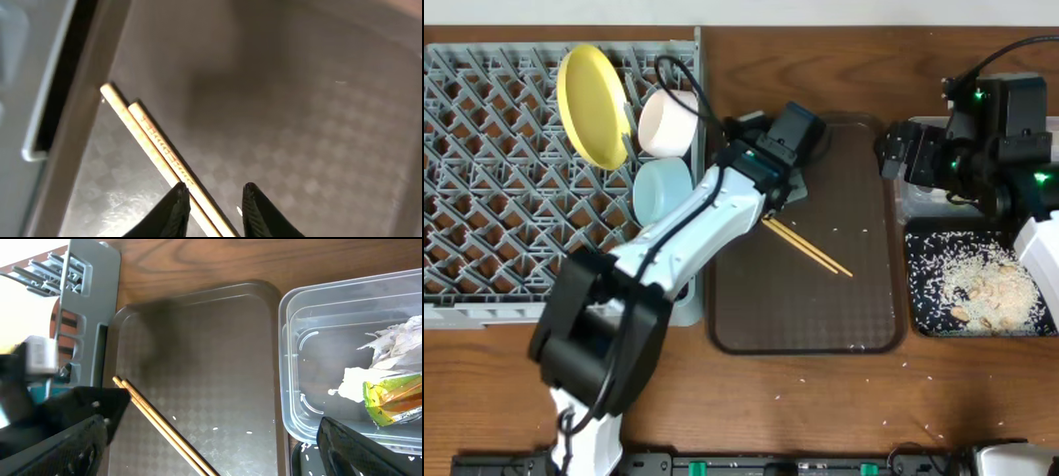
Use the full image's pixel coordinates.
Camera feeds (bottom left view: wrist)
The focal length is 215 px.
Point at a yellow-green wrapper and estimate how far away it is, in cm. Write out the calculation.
Location: (392, 397)
Opposite edges: (391, 378), (397, 422)
Apparent size = √((397 - 391)² + (422 - 378)²) = 44 px
Actual size ≈ 4.3 cm
Depth = focal length × actual size / apparent size = 215 × 4.3 / 44 = 21.0 cm
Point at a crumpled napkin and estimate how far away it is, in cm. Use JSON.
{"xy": [395, 345], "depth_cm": 21.8}
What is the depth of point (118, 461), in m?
0.348
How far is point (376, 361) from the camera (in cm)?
22.4
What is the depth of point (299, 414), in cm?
25.1
